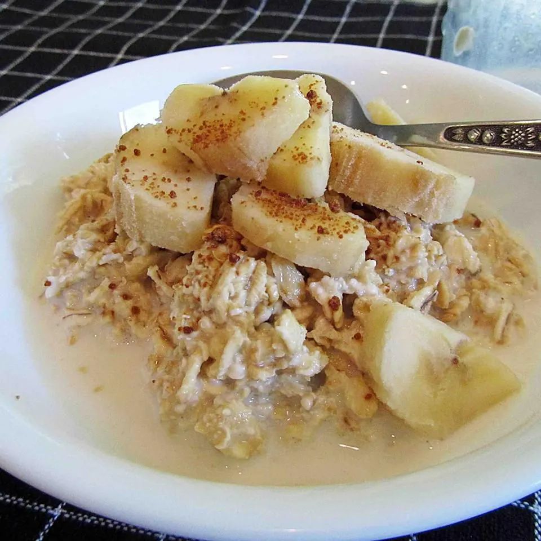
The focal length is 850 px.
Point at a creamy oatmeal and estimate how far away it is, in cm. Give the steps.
Location: (278, 303)
Edges: (48, 276), (521, 330)
Size in the image = sqrt((521 - 48)^2 + (330 - 276)^2) = 476 px
Physical size ≈ 10.7 cm
Depth = focal length * physical size / size in the image = 850 * 10.7 / 476 = 19.1 cm
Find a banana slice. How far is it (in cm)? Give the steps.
Location: (430, 370)
Edges: (365, 331), (490, 406)
Size in the image = sqrt((490 - 365)^2 + (406 - 331)^2) = 146 px
Physical size ≈ 3.0 cm
Depth = focal length * physical size / size in the image = 850 * 3.0 / 146 = 17.5 cm
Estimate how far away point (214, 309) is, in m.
0.183
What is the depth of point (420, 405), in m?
0.177
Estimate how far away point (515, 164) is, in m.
0.232
